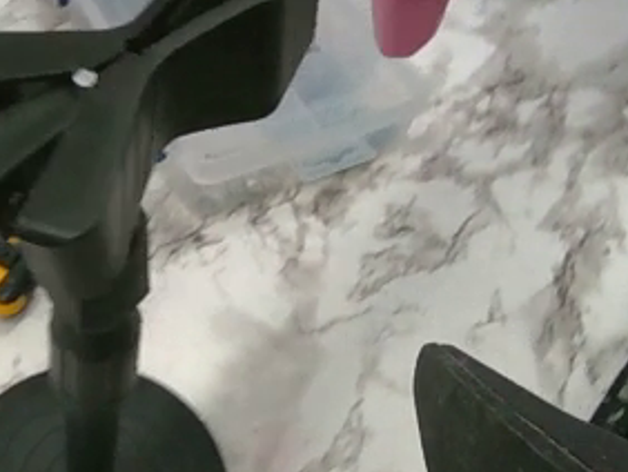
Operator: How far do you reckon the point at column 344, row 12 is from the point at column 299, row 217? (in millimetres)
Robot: 118 mm
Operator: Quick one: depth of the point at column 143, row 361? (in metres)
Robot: 0.368 m
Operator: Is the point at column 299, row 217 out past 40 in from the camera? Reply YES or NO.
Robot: NO
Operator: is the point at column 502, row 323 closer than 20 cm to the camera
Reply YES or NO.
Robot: NO
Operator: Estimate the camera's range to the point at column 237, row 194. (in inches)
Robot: 17.0 in
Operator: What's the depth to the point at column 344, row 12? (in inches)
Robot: 18.6 in
